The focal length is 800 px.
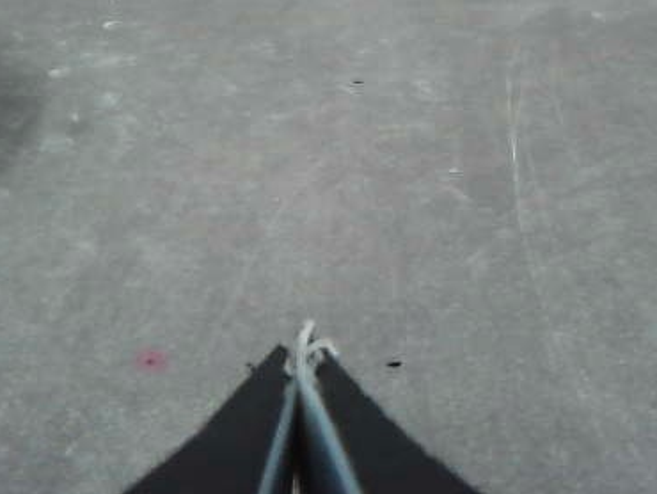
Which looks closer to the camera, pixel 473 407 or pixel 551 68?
pixel 473 407

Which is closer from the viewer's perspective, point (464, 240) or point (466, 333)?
point (466, 333)

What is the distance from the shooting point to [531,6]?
23.51 inches

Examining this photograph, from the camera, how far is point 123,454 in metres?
0.26

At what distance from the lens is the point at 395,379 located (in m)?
0.29

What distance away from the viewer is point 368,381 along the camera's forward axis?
0.29m

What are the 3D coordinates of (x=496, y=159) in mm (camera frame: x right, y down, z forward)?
(87, -46, 415)

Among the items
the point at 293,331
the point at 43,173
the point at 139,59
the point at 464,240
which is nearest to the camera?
the point at 293,331

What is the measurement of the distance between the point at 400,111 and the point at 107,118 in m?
0.16

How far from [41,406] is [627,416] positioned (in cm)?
19.8

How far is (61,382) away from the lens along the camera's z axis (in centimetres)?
28.0

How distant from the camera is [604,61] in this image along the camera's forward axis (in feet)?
1.70

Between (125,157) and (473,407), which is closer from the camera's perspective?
(473,407)

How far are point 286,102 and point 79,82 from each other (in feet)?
0.41

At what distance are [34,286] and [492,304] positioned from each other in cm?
18.3

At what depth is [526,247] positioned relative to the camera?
0.35 m

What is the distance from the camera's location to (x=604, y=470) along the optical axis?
0.851 ft

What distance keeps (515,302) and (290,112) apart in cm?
18.7

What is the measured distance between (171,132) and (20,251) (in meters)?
0.12

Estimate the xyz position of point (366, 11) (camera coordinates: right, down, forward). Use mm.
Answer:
(28, -173, 582)

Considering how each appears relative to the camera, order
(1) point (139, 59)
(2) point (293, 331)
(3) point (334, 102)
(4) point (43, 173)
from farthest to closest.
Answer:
1. (1) point (139, 59)
2. (3) point (334, 102)
3. (4) point (43, 173)
4. (2) point (293, 331)

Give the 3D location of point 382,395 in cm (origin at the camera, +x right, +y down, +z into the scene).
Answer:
(1.9, 5.1, 28.1)

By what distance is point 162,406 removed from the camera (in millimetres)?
273
